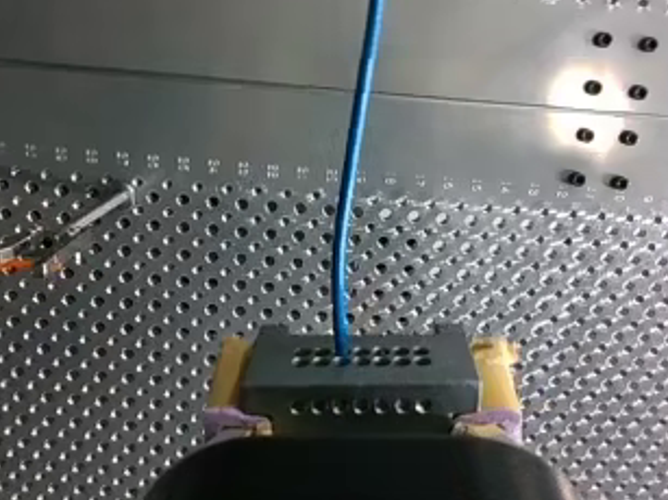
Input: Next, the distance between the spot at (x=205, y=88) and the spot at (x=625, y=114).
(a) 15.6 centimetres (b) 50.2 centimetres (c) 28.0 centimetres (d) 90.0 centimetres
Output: (c)
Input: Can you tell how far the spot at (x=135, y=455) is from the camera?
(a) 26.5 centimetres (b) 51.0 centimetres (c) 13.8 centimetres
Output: (b)
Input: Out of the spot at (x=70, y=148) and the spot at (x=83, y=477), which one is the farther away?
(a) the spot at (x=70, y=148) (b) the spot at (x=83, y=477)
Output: (b)
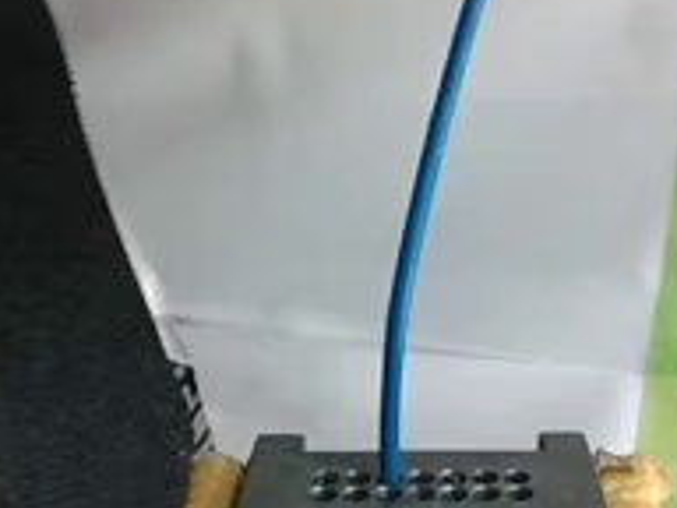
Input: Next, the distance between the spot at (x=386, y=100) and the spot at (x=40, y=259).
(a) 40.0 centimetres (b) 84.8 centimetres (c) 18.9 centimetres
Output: (c)
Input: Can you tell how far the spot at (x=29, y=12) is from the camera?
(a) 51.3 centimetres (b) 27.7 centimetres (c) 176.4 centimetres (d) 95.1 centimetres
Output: (a)
